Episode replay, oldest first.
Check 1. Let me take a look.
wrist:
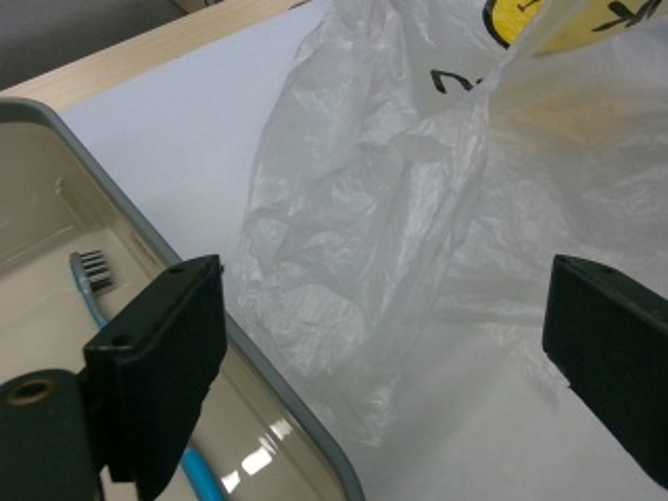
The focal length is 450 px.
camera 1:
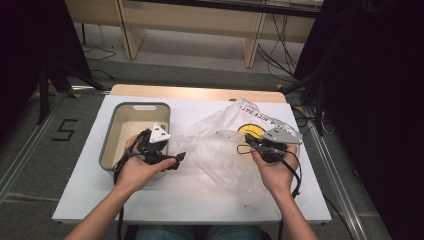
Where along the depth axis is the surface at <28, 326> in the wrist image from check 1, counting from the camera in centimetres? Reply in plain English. The range from the camera to the surface at <28, 326> in the wrist image from check 1 is 24.7 centimetres.
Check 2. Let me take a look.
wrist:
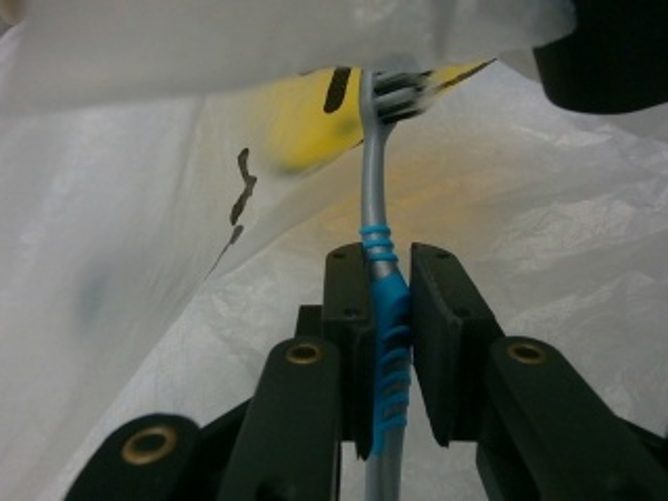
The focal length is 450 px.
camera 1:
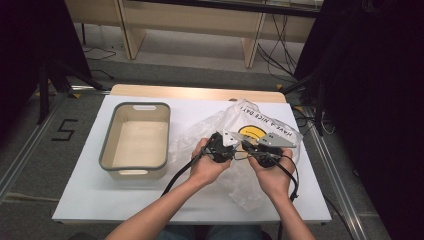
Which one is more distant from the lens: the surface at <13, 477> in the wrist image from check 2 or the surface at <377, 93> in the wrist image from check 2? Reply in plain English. Looking at the surface at <13, 477> in the wrist image from check 2 and the surface at <377, 93> in the wrist image from check 2, the one further back is the surface at <13, 477> in the wrist image from check 2.
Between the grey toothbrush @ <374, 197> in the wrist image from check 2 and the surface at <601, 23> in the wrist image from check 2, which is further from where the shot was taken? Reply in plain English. Comparing how far the surface at <601, 23> in the wrist image from check 2 and the grey toothbrush @ <374, 197> in the wrist image from check 2 are from the camera, the farther is the grey toothbrush @ <374, 197> in the wrist image from check 2.
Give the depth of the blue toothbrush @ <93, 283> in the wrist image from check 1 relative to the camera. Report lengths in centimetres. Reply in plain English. The image puts the blue toothbrush @ <93, 283> in the wrist image from check 1 at a depth of 25.3 centimetres.
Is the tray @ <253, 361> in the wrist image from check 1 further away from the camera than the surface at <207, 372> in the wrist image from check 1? yes
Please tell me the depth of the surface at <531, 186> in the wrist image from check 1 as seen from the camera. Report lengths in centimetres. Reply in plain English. The distance between the lens and the surface at <531, 186> in the wrist image from check 1 is 28.5 centimetres.
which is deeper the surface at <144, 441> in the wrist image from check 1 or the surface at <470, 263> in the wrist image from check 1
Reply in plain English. Comparing the surface at <144, 441> in the wrist image from check 1 with the surface at <470, 263> in the wrist image from check 1, the object at greater depth is the surface at <470, 263> in the wrist image from check 1.
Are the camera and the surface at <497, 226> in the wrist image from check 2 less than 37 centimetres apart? yes
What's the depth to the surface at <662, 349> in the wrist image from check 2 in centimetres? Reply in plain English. Measured from the camera, the surface at <662, 349> in the wrist image from check 2 is 16.9 centimetres away.
